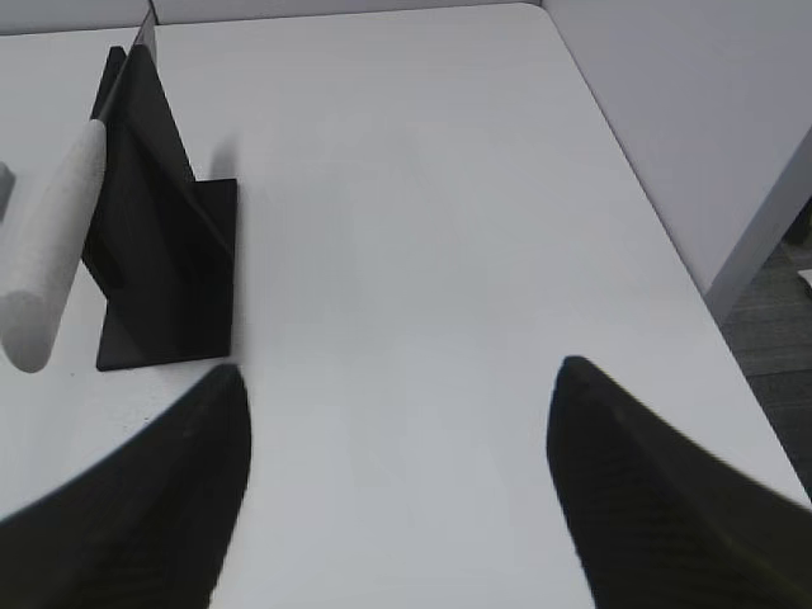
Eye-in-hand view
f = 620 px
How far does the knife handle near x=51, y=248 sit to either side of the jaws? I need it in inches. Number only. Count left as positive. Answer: +5.2
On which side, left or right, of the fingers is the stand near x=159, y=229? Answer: left
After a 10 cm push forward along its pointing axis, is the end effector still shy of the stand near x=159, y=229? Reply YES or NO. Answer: YES.
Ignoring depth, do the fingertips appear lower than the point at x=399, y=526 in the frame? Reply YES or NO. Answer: NO.
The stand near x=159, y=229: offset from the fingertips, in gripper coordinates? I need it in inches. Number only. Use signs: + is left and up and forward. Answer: (+5.5, -2.0, +10.0)
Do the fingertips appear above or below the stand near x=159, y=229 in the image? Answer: Below.
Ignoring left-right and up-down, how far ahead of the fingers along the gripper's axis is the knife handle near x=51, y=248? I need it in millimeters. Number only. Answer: 130
